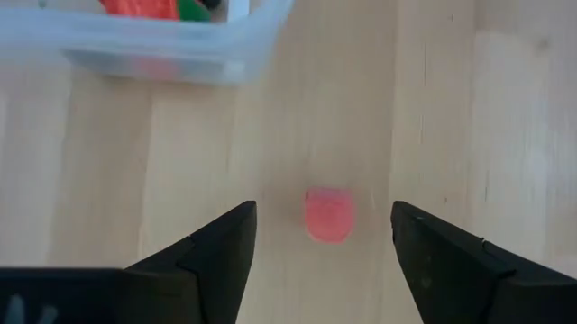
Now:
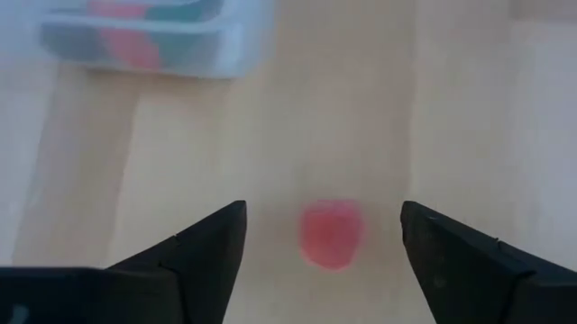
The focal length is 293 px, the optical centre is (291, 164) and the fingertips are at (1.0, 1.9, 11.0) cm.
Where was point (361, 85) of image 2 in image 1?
[349, 87]
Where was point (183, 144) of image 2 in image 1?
[197, 143]
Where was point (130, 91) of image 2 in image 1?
[144, 96]
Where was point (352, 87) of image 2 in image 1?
[341, 89]
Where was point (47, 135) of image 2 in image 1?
[69, 137]
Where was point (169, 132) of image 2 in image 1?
[184, 133]
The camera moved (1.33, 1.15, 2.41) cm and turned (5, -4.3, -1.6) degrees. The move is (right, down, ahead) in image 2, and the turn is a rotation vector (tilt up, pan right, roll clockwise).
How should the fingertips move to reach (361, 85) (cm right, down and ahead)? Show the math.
Match in image 1: (349, 87)
Lens distortion: small
Without the rotation = (349, 87) rotated by (-5, 4.3, 1.6) degrees = (373, 115)
Disparity in y = 115 − 85 = 30 px
Pixels from centre = 115 − 164 = -49 px
Depth = (focal length × move down − pixels from centre × move ahead) / disparity = (293 × 1.15 − (-49) × 2.41) / 30 = (336.95 − (-118.09)) / 30 = 455.04 / 30 = 15.2 cm
Right of the camera = (x − centre x) × depth / focal length = (361 − 291) × 15.2 / 293 = 3.6 cm
Down from the camera = (y − centre y) × depth / focal length = (85 − 164) × 15.2 / 293 = -4.1 cm
From the fingertips = (right, down, depth) − fingertips = (3.6, -4.1, 15.2) − (1.0, 1.9, 11.0) = (2.6, -6.0, 4.2) cm
Between the fingers? no
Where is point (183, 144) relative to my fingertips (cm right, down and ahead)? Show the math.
Match in image 1: (197, 143)
Lens distortion: small
Without the rotation = (197, 143) rotated by (-5, 4.3, 1.6) degrees = (221, 167)
Disparity in x = 221 − 183 = 38 px
Pixels from centre = 221 − 291 = -70 px
Depth = (focal length × move right − pixels from centre × move ahead) / disparity = (293 × 1.33 − (-70) × 2.41) / 38 = (389.69 − (-168.7)) / 38 = 558.39 / 38 = 14.7 cm
Right of the camera = (x − centre x) × depth / focal length = (183 − 291) × 14.7 / 293 = -5.4 cm
Down from the camera = (y − centre y) × depth / focal length = (144 − 164) × 14.7 / 293 = -1.0 cm
From the fingertips = (right, down, depth) − fingertips = (-5.4, -1.0, 14.7) − (1.0, 1.9, 11.0) = (-6.4, -2.9, 3.7) cm
Between the fingers? no
